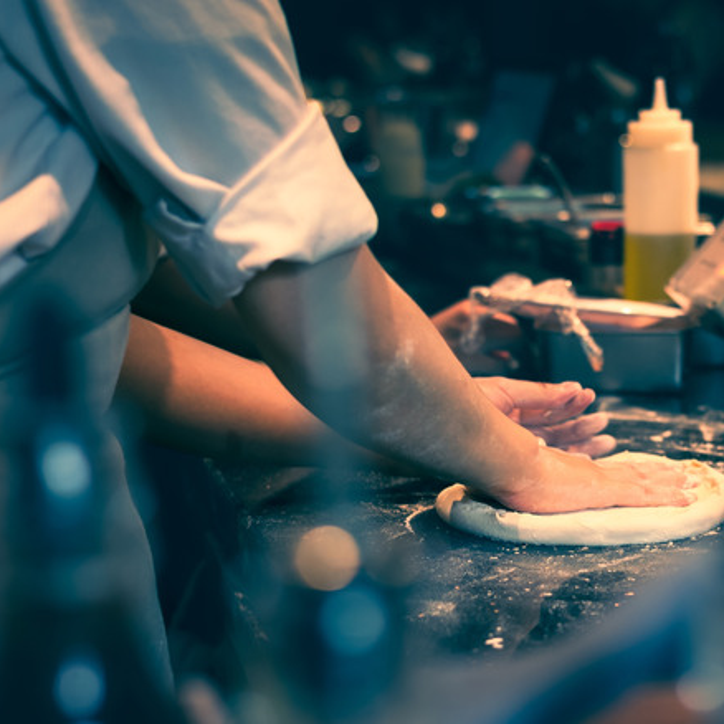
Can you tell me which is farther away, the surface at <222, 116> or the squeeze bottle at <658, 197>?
The squeeze bottle at <658, 197>
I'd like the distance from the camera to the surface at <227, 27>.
~0.982 meters
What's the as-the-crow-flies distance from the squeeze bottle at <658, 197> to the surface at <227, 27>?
~0.765 meters
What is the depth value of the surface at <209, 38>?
~0.979 meters
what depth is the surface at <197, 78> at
~0.983 meters
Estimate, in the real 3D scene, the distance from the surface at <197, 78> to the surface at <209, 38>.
~0.023 meters
